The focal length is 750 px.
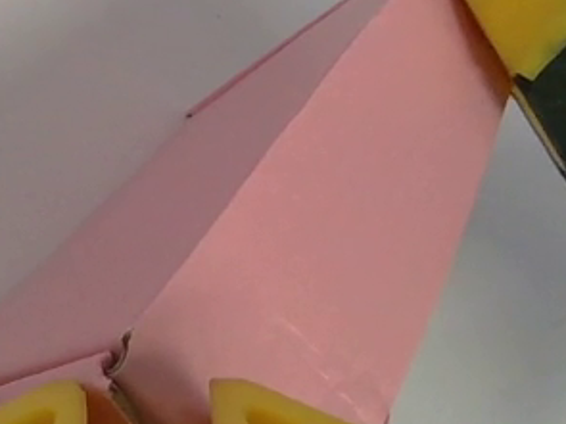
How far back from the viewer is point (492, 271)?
341 millimetres

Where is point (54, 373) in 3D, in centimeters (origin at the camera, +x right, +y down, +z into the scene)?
(-2.9, 2.1, 9.5)

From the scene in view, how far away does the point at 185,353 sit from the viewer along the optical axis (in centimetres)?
9.5

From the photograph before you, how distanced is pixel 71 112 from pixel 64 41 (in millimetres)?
23

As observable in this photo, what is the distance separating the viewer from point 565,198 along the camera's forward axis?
0.417 metres

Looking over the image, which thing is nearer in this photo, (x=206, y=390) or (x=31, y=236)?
(x=206, y=390)

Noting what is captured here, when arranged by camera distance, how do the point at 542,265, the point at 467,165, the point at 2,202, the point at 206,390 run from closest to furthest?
the point at 206,390, the point at 467,165, the point at 2,202, the point at 542,265

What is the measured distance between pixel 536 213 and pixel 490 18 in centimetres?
23.2

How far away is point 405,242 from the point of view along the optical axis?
136 millimetres

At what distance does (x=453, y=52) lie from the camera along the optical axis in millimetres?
169

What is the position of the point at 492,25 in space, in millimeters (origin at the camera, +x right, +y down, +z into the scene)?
(45, -41, 173)

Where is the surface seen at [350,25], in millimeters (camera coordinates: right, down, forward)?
(14, -38, 157)

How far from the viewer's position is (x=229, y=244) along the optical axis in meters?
0.107

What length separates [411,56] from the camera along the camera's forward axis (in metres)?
0.156

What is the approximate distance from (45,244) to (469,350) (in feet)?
0.603

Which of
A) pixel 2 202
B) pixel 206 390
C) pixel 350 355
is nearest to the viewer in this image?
pixel 206 390

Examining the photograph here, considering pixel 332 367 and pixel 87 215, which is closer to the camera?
pixel 332 367

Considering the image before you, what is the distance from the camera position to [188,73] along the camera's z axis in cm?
24.6

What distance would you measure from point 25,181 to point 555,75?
126 millimetres

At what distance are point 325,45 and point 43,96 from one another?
86 mm

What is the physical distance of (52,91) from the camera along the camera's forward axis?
20.3 centimetres

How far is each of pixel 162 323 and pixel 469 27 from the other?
0.115 meters
